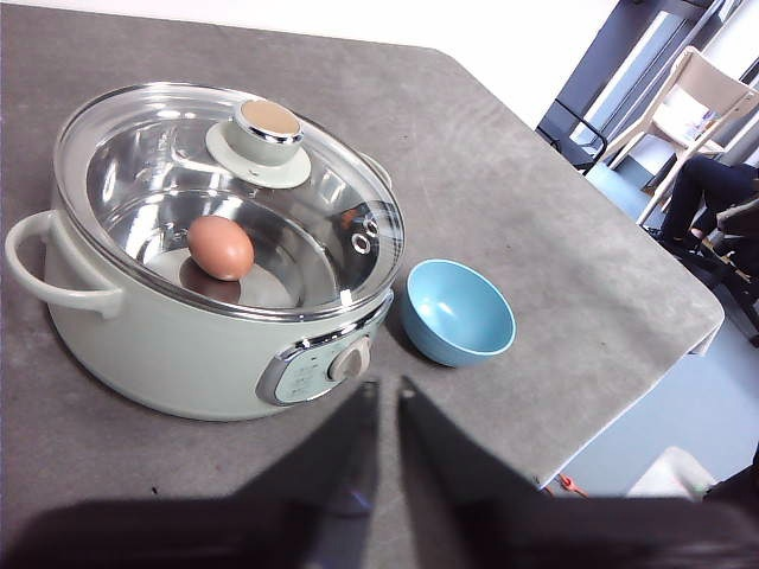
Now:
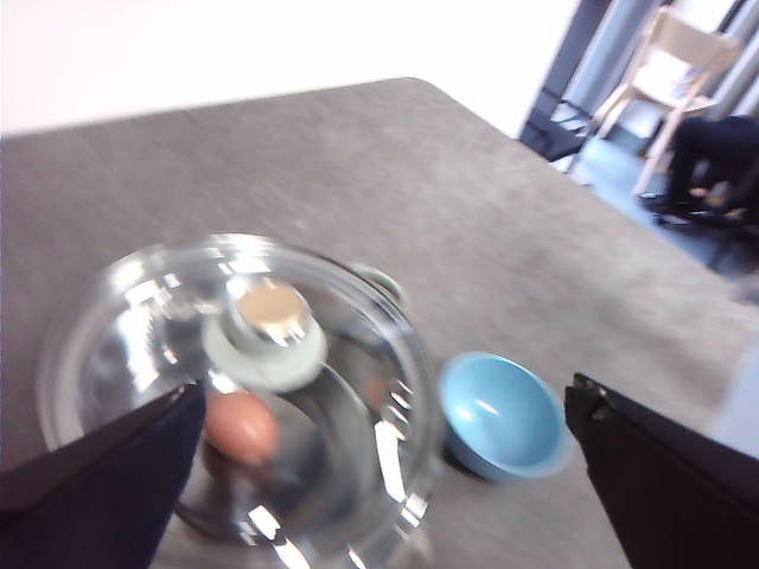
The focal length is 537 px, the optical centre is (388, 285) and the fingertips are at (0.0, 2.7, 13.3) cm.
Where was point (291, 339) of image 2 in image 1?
[280, 139]
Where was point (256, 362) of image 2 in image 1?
[248, 161]
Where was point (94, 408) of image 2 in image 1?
[100, 199]
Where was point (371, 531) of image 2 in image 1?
[325, 316]
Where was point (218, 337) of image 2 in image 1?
[220, 141]
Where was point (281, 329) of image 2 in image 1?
[275, 133]
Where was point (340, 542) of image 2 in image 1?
[297, 314]
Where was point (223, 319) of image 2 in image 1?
[227, 123]
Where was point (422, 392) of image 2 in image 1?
[389, 238]
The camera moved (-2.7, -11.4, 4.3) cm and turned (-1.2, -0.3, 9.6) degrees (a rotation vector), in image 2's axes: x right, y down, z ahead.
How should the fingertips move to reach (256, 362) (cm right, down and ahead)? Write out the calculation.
Same point in image 1: (248, 161)
Lens distortion: small
Corrected for the turn = (248, 161) rotated by (1.2, 0.3, -9.6) degrees = (231, 174)
Disparity in y = 174 − 362 = -188 px
Pixels from centre = 174 − 285 = -111 px
Depth = (focal length × move down − pixels from centre × move ahead) ÷ disparity = (537 × (-11.4) − (-111) × 4.3) ÷ (-188) = (-6121.8 − (-477.3)) ÷ (-188) = -5644.5 ÷ (-188) = 30.0 cm
Right of the camera = (x − centre x) × depth ÷ focal length = (256 − 388) × 30.0 ÷ 537 = -7.4 cm
Down from the camera = (y − centre y) × depth ÷ focal length = (362 − 285) × 30.0 ÷ 537 = 4.3 cm
From the fingertips = (right, down, depth) − fingertips = (-7.4, 4.3, 30.0) − (0.0, 2.7, 13.3) = (-7.4, 1.6, 16.7) cm
Is that point where the fingertips would close? no
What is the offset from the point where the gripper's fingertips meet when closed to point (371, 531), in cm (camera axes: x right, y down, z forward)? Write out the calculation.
Same point in image 1: (325, 316)
Lens distortion: small
Corrected for the turn = (325, 316) rotated by (1.2, 0.3, -9.6) degrees = (333, 315)
Disparity in y = 315 − 531 = -216 px
Pixels from centre = 315 − 285 = 30 px
Depth = (focal length × move down − pixels from centre × move ahead) ÷ disparity = (537 × (-11.4) − 30 × 4.3) ÷ (-216) = (-6121.8 − 129) ÷ (-216) = -6250.8 ÷ (-216) = 28.9 cm
Right of the camera = (x − centre x) × depth ÷ focal length = (371 − 388) × 28.9 ÷ 537 = -0.9 cm
Down from the camera = (y − centre y) × depth ÷ focal length = (531 − 285) × 28.9 ÷ 537 = 13.2 cm
From the fingertips = (right, down, depth) − fingertips = (-0.9, 13.2, 28.9) − (0.0, 2.7, 13.3) = (-0.9, 10.5, 15.6) cm
Is that point where the fingertips would close? no
